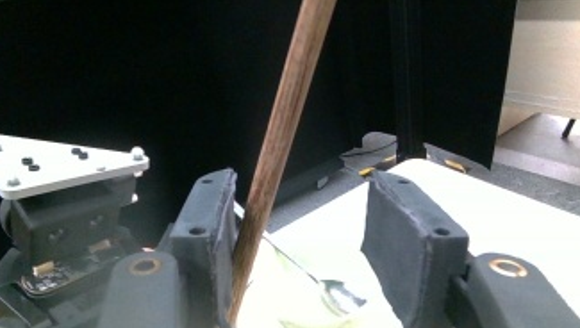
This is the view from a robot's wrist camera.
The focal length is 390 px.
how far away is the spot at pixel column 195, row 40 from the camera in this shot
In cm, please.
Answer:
120.5 cm from the camera.
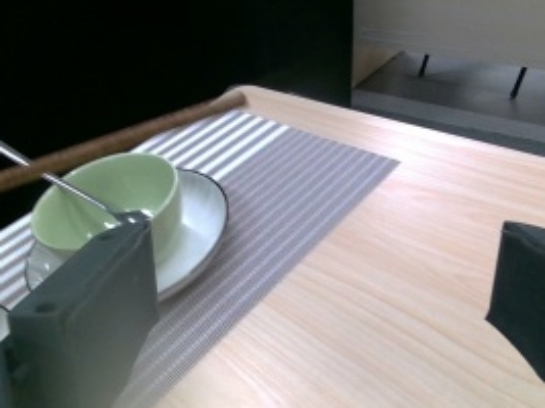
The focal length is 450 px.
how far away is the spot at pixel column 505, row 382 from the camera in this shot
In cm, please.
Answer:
26.1 cm from the camera.
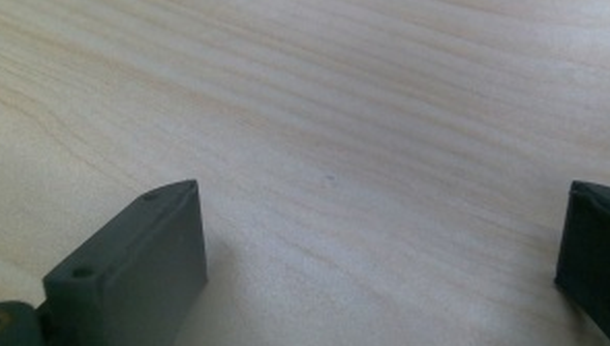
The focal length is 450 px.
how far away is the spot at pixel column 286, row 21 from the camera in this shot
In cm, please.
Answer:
14.1 cm from the camera.
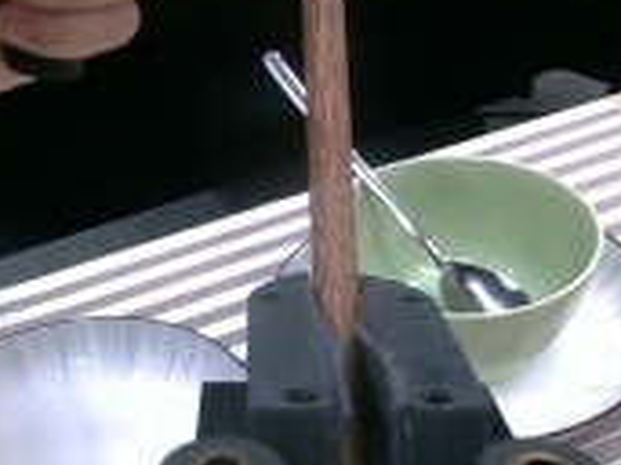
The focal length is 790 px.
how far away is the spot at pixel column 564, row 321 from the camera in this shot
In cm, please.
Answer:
33.0 cm from the camera.
